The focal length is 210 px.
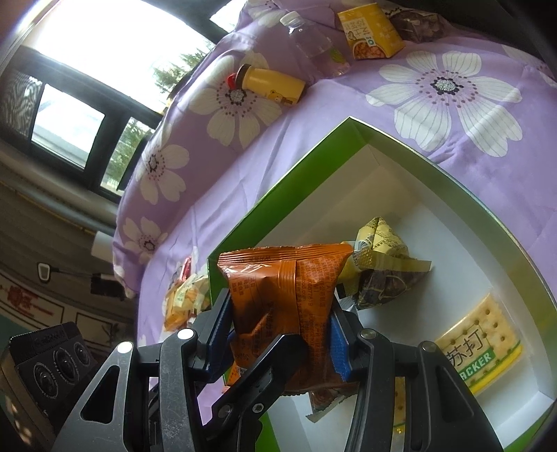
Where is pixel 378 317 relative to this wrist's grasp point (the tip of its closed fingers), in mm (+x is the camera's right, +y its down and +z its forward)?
(78, 25, 17)

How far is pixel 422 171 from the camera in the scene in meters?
0.110

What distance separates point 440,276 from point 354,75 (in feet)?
1.158

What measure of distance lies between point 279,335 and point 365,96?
0.311 meters

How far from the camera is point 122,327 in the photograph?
182.5 centimetres

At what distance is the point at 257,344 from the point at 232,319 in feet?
0.060

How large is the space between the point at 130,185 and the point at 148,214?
0.129 m

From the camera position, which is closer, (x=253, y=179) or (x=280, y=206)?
(x=280, y=206)

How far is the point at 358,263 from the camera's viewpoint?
12.2cm

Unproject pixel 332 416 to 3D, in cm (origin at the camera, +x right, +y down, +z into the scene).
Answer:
(4.7, 14.9, 13.0)

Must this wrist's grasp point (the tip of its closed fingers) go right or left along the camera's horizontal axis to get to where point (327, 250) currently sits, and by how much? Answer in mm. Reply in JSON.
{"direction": "right", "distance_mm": 26}

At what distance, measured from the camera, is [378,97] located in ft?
0.739

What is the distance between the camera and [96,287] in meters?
1.052

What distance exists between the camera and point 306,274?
100mm

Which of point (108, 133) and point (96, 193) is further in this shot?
point (96, 193)

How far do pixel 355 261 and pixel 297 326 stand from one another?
55mm

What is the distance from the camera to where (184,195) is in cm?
55.8

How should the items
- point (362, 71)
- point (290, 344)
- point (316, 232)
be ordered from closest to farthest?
point (290, 344)
point (316, 232)
point (362, 71)

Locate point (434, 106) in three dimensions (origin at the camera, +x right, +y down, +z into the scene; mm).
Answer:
(185, -156, 166)

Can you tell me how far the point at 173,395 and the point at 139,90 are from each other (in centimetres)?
134.8

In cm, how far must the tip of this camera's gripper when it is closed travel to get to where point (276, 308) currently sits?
3.1

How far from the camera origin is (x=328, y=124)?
27.3 cm

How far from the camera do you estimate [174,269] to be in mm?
465

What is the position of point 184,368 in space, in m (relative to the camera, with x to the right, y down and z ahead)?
(-0.031, 0.044, 0.058)

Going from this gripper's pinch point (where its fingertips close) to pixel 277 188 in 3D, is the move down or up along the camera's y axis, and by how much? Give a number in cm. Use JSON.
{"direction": "up", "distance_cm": 8.0}

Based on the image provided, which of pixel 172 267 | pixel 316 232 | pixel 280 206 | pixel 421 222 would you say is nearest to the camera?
pixel 421 222

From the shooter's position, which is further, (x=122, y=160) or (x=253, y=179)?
(x=122, y=160)
